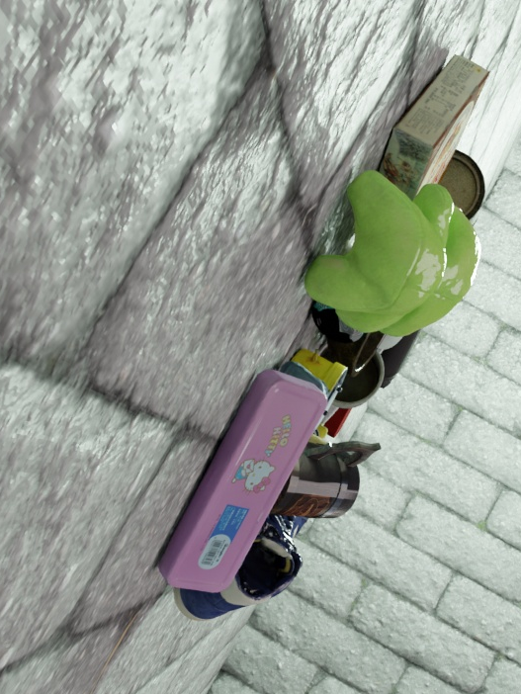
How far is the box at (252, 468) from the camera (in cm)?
82.7
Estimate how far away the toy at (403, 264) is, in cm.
78.7
